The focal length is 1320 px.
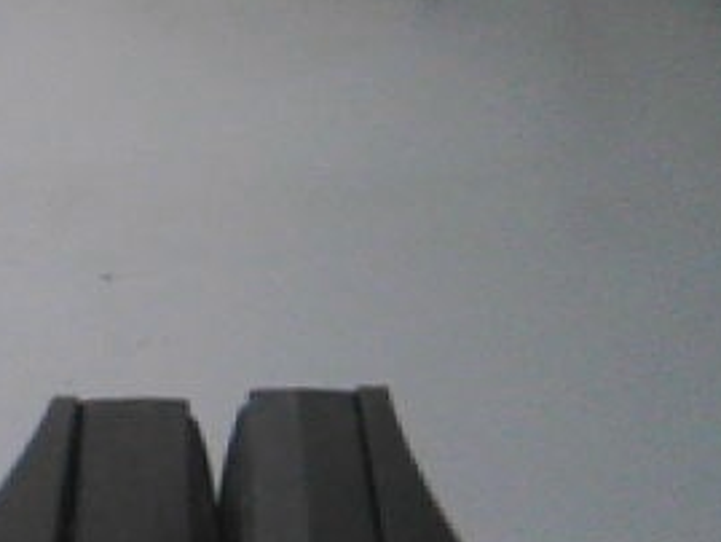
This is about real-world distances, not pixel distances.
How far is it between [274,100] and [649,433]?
3.725 feet

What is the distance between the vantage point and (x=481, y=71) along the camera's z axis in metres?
2.762

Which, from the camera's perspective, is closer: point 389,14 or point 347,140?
point 347,140

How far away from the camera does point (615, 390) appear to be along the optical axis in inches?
69.74

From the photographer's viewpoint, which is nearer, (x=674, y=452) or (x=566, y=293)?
(x=674, y=452)

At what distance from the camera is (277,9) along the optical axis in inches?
120.32

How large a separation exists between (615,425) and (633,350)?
0.609 ft

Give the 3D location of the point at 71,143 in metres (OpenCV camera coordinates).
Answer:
(-0.518, -0.226, 2.327)

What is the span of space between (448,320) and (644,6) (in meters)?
1.588

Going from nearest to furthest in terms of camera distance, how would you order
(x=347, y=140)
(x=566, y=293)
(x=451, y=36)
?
(x=566, y=293), (x=347, y=140), (x=451, y=36)

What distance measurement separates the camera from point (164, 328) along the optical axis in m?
1.813

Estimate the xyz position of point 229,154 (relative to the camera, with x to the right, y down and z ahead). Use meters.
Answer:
(-0.231, -0.206, 2.332)

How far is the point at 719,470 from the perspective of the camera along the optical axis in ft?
5.399

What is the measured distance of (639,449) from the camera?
1664mm

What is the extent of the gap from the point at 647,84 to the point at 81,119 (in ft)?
3.766

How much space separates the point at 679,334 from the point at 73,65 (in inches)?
54.07

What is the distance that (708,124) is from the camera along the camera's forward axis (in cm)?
257.2

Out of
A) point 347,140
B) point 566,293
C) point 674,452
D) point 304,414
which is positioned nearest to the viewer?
point 304,414

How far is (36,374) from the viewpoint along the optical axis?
5.571 feet

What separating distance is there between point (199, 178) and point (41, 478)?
2.132 metres

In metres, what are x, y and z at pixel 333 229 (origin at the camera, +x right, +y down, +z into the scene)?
(-0.042, -0.065, 2.106)

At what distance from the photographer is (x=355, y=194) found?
2.220m

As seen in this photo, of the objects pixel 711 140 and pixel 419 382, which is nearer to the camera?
pixel 419 382
